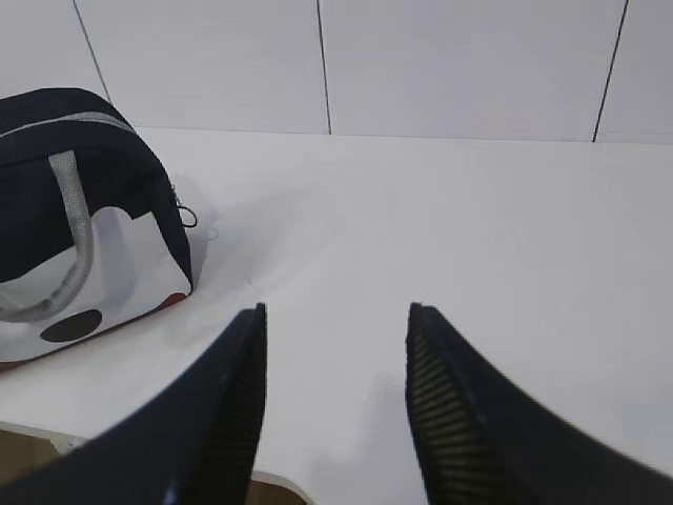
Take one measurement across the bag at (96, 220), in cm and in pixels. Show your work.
Actual size: about 22.7 cm
Edge pixels: (96, 96), (96, 334)
Apparent size = 334 - 96 = 238 px
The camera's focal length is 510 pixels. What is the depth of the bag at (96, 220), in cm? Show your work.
Depth = focal length * actual size / apparent size = 510 * 22.7 / 238 = 48.6 cm
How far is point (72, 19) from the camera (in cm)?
85.9
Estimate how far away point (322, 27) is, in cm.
75.2
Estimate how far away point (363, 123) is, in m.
0.832
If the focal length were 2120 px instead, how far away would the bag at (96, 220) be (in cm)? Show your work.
Depth = focal length * actual size / apparent size = 2120 * 22.7 / 238 = 202.2 cm
